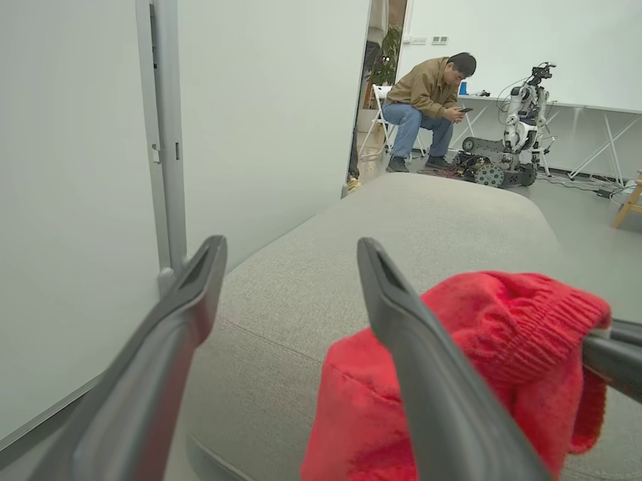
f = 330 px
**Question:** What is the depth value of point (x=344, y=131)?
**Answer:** About 1356 mm

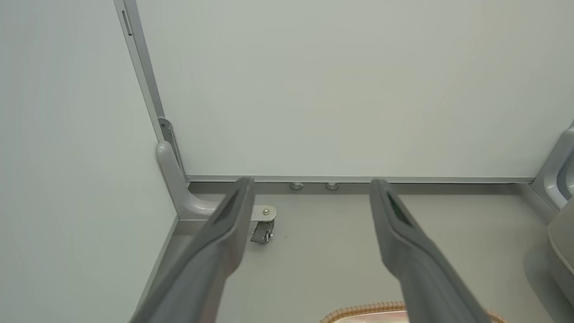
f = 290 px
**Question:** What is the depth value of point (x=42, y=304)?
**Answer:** About 279 mm

